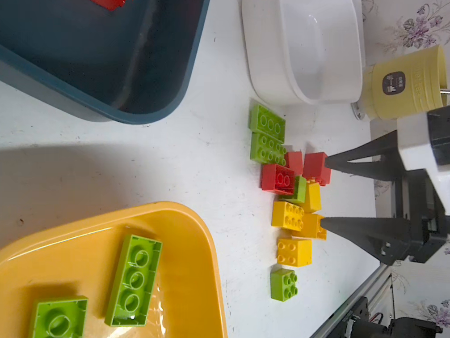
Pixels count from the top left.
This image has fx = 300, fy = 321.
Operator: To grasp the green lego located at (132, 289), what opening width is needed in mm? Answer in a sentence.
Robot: From the image, the width of the green lego located at (132, 289) is estimated at 34 mm.
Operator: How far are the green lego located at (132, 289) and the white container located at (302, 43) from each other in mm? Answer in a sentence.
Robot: The green lego located at (132, 289) and the white container located at (302, 43) are 425 mm apart.
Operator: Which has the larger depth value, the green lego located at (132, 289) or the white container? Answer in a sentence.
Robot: Between the white container and the green lego located at (132, 289), the one that lies farther from the camera is the white container.
